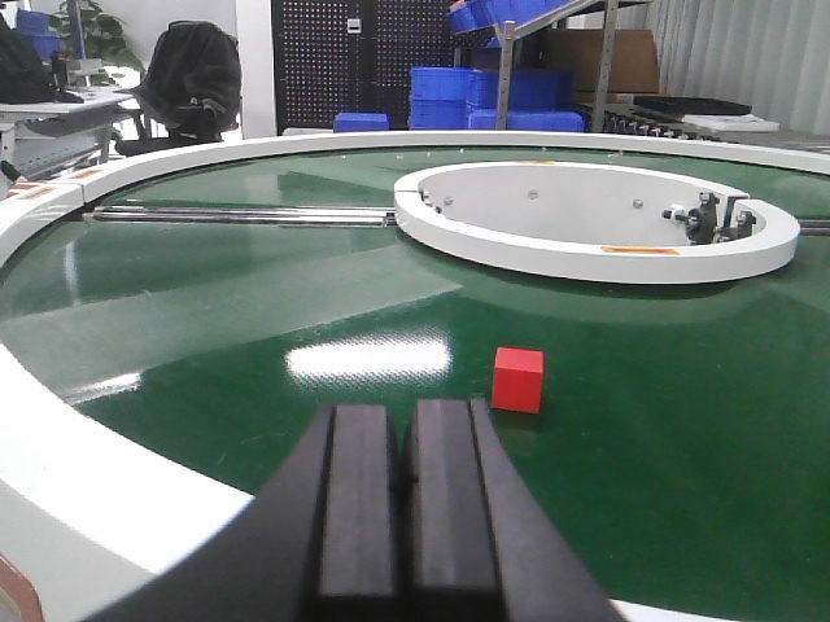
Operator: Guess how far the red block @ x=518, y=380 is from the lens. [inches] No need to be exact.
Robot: Approx. 18 in.
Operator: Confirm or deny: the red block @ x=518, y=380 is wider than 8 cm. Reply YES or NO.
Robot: NO.
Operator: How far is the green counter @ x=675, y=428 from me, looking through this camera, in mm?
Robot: Approx. 461 mm.
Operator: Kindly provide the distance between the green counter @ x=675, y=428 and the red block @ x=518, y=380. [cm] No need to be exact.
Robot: Approx. 12 cm.
